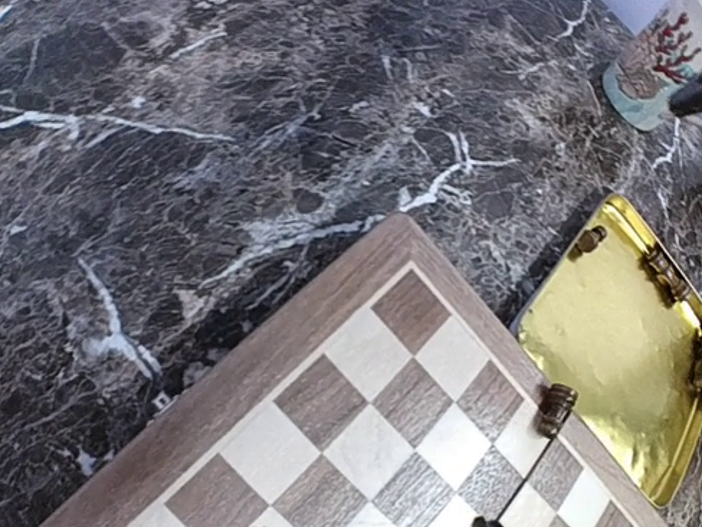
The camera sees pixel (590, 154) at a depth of thirty-seven centimetres.
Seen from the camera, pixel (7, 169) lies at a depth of twenty-two centimetres.
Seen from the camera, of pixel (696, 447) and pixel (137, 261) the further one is pixel (696, 447).
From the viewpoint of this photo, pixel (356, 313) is twenty-two centimetres away.
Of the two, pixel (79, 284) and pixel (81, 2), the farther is pixel (81, 2).
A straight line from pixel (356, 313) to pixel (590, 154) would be twenty-seven centimetres long.
